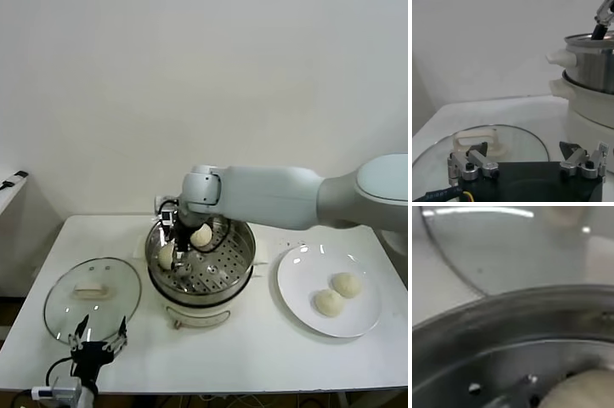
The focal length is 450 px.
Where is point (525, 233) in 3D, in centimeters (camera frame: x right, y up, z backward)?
(1.4, 7.0, -43.8)

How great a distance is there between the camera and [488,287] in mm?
420

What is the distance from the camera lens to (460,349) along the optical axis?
0.249 meters

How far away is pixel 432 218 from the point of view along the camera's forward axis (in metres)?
0.441

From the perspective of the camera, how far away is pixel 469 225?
440mm

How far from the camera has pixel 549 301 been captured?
24.6 centimetres

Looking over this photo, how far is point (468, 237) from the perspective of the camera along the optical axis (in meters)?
0.436

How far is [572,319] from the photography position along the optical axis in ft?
0.816

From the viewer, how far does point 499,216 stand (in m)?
0.444

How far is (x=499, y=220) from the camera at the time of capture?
17.42 inches

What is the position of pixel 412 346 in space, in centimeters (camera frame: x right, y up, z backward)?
(-5.1, -2.1, -24.2)
